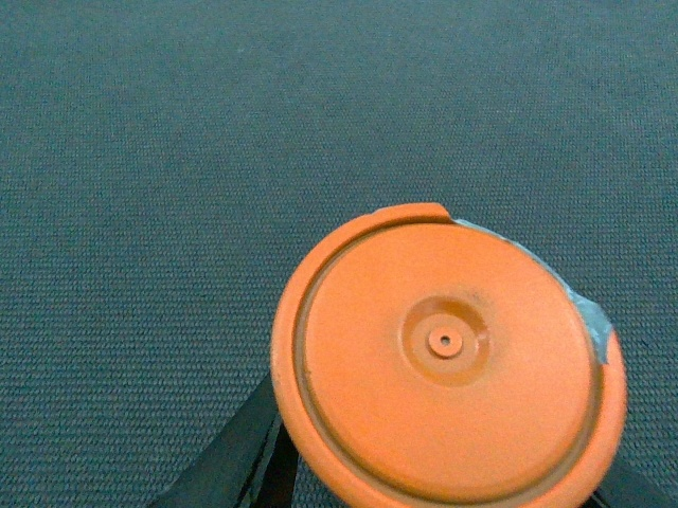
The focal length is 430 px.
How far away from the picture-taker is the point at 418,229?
0.242 ft

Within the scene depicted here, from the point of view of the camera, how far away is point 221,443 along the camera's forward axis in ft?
0.219

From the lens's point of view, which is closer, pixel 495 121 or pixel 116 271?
pixel 116 271

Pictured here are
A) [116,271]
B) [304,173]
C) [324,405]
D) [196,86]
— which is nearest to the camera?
[324,405]

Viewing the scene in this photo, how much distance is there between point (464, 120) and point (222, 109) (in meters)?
0.119

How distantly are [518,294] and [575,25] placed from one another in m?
0.266

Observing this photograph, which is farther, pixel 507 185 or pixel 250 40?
pixel 250 40

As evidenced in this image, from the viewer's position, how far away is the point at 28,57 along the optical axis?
0.241 metres

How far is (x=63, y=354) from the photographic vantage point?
140mm

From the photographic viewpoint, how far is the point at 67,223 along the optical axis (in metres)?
0.171

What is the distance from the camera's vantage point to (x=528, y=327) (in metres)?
0.067

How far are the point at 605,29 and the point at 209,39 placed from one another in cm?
23.7

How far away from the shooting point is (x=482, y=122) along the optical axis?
0.204 meters

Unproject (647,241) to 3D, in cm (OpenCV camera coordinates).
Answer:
(11.6, -0.8, 16.3)

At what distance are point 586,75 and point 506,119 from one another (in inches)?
2.49

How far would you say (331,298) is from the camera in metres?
0.069

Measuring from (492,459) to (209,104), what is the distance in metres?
0.209

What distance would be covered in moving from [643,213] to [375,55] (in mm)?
157

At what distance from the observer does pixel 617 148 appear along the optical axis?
19.4cm

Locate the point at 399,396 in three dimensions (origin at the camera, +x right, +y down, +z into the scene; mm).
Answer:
(8, 20, 63)

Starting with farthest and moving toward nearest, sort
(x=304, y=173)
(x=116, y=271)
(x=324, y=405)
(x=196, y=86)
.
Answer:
1. (x=196, y=86)
2. (x=304, y=173)
3. (x=116, y=271)
4. (x=324, y=405)

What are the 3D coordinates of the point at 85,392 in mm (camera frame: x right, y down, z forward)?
(-82, 41, 133)

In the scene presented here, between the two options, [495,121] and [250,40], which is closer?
[495,121]
